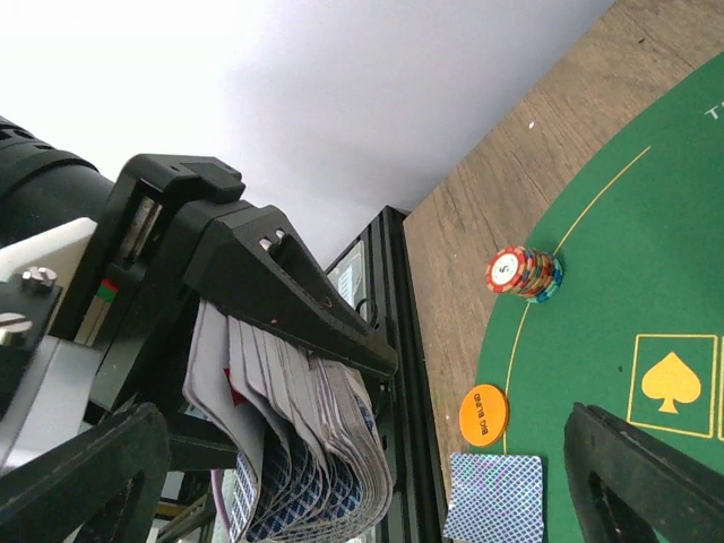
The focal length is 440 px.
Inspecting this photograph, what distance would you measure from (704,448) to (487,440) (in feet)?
0.469

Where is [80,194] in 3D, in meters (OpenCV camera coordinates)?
(-0.089, -0.025, 0.140)

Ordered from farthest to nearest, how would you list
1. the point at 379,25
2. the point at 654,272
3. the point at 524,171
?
the point at 379,25, the point at 524,171, the point at 654,272

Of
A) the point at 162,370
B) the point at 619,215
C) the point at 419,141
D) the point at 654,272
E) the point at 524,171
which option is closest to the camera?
the point at 162,370

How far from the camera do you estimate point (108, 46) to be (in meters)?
0.511

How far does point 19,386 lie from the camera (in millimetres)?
78

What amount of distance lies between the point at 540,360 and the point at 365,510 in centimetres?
24.8

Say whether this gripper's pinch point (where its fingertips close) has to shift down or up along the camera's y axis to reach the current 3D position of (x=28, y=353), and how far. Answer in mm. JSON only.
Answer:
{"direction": "up", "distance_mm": 19}

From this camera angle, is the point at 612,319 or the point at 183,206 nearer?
the point at 183,206

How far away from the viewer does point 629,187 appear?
0.325 meters

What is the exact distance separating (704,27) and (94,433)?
17.67 inches

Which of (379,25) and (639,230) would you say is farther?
(379,25)

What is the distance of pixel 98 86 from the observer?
21.45 inches

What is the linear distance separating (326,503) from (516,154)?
423mm

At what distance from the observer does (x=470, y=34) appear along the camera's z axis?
0.509 meters

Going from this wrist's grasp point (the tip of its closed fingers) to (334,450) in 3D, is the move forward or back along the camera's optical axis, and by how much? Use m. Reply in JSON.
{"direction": "forward", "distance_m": 0.017}

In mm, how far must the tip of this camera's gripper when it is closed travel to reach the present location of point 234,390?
37

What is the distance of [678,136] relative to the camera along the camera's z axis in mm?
308

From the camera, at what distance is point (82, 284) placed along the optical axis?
0.123 meters

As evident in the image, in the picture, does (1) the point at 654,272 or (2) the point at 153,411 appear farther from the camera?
(1) the point at 654,272

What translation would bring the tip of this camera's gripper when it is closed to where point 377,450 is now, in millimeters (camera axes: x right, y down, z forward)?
(3, 14, 24)

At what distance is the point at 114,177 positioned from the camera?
64.2 cm

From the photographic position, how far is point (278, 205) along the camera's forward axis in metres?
0.684

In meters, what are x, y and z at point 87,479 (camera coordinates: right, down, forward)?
(-0.043, 0.033, 0.068)

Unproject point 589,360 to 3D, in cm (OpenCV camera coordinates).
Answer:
(15.6, 6.0, 29.8)

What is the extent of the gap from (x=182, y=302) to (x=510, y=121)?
454 millimetres

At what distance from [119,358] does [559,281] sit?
0.312 m
